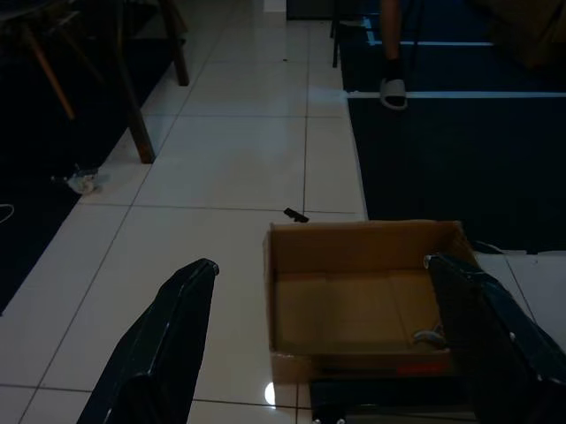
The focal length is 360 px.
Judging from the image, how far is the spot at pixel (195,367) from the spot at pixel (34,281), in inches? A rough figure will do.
Just about 41 in.
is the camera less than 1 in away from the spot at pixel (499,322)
No
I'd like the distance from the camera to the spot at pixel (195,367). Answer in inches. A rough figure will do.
4 in.
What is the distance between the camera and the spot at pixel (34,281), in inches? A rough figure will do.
I'd estimate 36 in.
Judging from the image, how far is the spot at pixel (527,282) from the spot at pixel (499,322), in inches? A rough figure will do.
I get 41 in.
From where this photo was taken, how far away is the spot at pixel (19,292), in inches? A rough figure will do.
About 36 in.
